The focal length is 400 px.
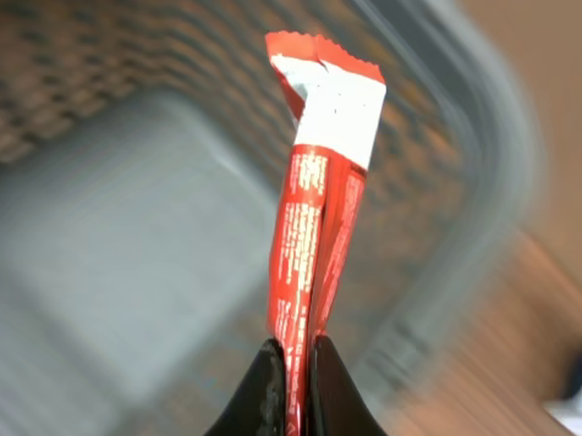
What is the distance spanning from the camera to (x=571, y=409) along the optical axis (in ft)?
1.62

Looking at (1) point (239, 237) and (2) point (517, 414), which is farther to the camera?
(2) point (517, 414)

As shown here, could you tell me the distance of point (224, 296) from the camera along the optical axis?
371mm

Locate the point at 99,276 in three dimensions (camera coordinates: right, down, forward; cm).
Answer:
(-16.3, 5.0, 34.1)

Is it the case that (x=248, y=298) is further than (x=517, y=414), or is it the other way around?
(x=517, y=414)

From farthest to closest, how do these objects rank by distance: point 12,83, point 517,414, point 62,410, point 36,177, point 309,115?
point 517,414 > point 36,177 > point 62,410 > point 12,83 > point 309,115

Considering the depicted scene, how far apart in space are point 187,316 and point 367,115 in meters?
0.30

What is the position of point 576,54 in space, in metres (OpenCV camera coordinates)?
(0.295, -0.169, 0.399)

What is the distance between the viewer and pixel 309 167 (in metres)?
0.09

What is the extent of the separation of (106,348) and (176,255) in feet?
0.31

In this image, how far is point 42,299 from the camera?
32.3cm

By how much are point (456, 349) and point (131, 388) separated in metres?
0.37

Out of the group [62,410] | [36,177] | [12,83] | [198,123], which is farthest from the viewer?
[198,123]

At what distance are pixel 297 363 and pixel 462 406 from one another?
0.48m

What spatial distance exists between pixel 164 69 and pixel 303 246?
34.9 centimetres

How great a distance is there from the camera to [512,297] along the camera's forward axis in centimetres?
53.9

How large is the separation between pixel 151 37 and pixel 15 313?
25.4 cm

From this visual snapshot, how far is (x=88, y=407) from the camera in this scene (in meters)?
0.32

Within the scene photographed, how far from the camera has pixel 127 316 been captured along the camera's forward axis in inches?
13.41

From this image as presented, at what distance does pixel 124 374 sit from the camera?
32.9 cm

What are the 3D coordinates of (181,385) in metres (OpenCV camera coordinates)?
(-0.093, 0.143, 0.340)

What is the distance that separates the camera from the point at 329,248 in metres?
0.09
